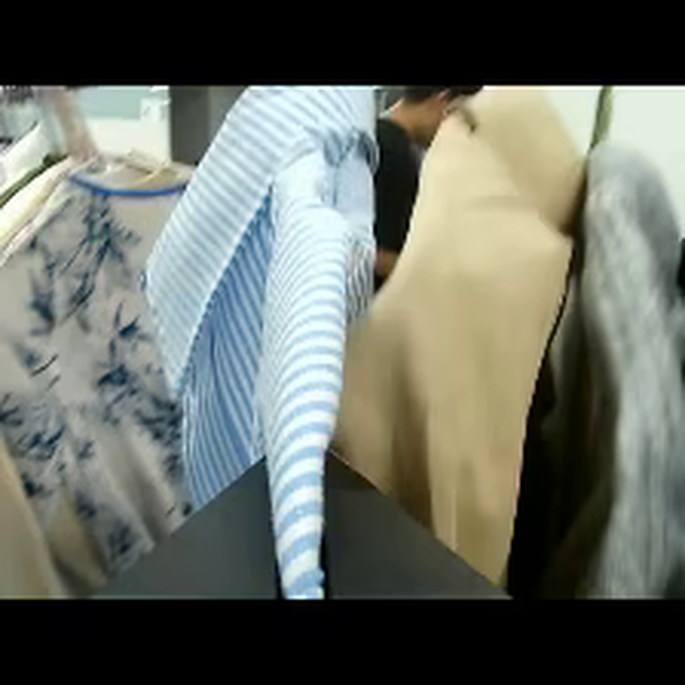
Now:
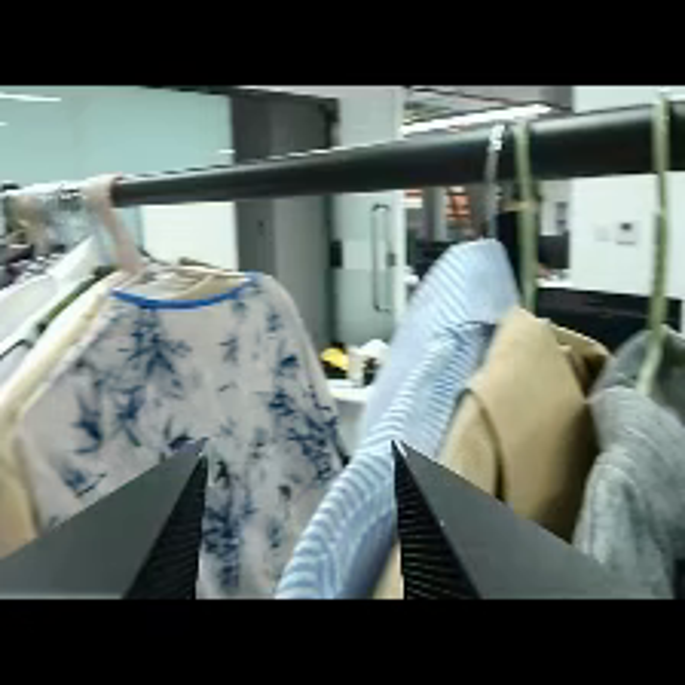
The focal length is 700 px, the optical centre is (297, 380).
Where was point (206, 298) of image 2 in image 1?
[158, 189]
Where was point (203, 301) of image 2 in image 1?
[155, 192]
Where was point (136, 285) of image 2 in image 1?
[86, 173]
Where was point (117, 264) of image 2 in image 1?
[67, 152]
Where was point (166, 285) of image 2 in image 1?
[118, 175]
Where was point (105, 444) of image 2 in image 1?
[57, 328]
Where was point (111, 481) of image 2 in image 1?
[61, 364]
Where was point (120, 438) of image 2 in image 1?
[72, 323]
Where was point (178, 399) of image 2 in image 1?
[128, 288]
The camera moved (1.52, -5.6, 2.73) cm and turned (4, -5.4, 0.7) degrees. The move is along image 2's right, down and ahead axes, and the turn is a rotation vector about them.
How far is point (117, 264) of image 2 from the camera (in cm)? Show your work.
Same point in image 1: (67, 152)
Lens distortion: small
Without the rotation = (67, 152) rotated by (-4, 5.4, -0.7) degrees = (139, 212)
Shift in y = 212 − 264 = -52 px
Pixels from centre = 212 − 380 = -168 px
Depth = (focal length × move down − pixels from centre × move ahead) ÷ shift = (700 × (-5.6) − (-168) × 2.73) ÷ (-52) = (-3920 − (-458.64)) ÷ (-52) = -3461.36 ÷ (-52) = 66.6 cm
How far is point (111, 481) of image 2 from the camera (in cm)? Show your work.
Same point in image 1: (61, 364)
Lens distortion: small
Without the rotation = (61, 364) rotated by (-4, 5.4, -0.7) degrees = (132, 415)
Shift in y = 415 − 481 = -66 px
Pixels from centre = 415 − 380 = 35 px
Depth = (focal length × move down − pixels from centre × move ahead) ÷ shift = (700 × (-5.6) − 35 × 2.73) ÷ (-66) = (-3920 − 95.55) ÷ (-66) = -4015.55 ÷ (-66) = 60.8 cm
